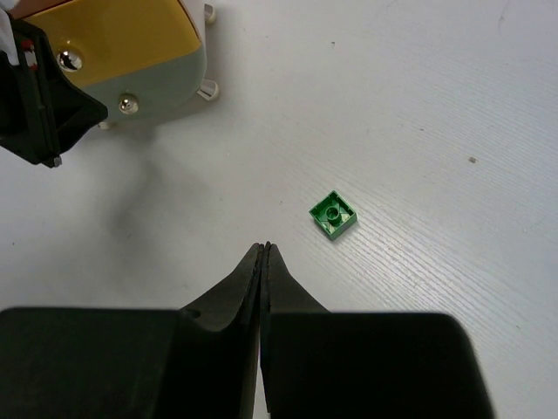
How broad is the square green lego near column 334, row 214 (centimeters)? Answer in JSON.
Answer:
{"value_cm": 3.4}
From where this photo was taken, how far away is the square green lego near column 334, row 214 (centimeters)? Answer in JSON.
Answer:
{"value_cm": 33.1}
